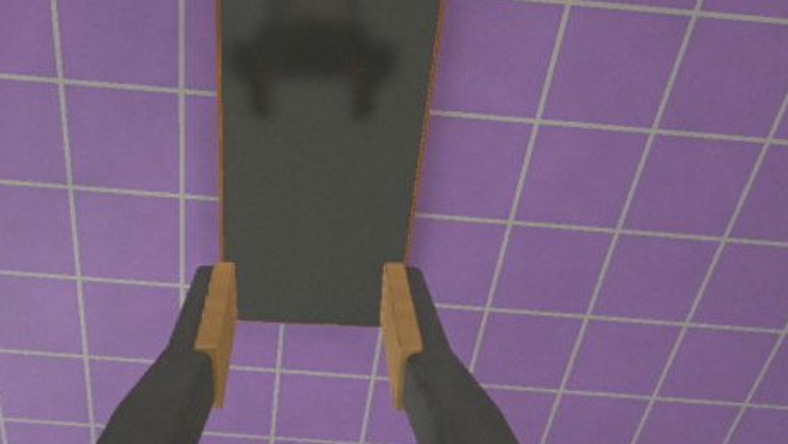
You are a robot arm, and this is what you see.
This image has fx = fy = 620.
remaining TCP advance to the phone? I need it in cm.
7
remaining TCP advance to pixel (711, 268)? I need it in cm.
8
how far left-right is pixel (711, 268) relative to the hand
I need it in cm. Use signs: + is right.
+17
Where does the phone lie vertically with respect to the gripper's line of approach, according to the wrist camera? I need it in cm. Positive means up.
+2
